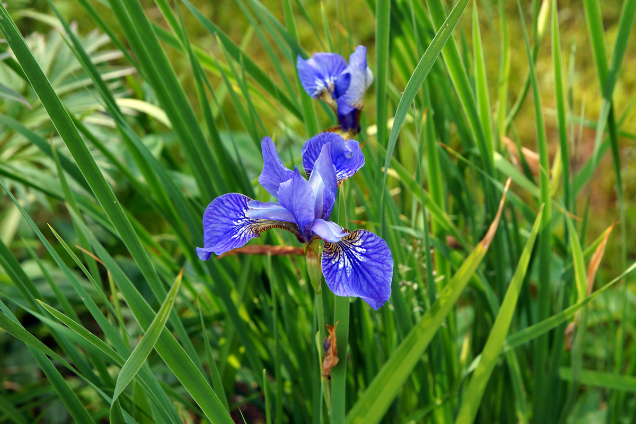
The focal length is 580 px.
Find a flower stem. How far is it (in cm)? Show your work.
Position in the image: (320, 313)
Endpoints: (312, 243), (322, 420)
Apparent size = √((322 - 312)² + (420 - 243)²) = 177 px
True size ≈ 7.4 cm
Distance from the camera = focal length × true size / apparent size = 580 × 7.4 / 177 = 24.2 cm
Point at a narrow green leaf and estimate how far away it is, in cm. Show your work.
Position in the image: (147, 341)
Endpoints: (112, 401), (182, 271)
Apparent size = √((182 - 112)² + (401 - 271)²) = 148 px
True size ≈ 5.5 cm
Distance from the camera = focal length × true size / apparent size = 580 × 5.5 / 148 = 21.6 cm
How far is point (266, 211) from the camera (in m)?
0.24
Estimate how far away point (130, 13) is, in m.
0.30
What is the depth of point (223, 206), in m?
0.24
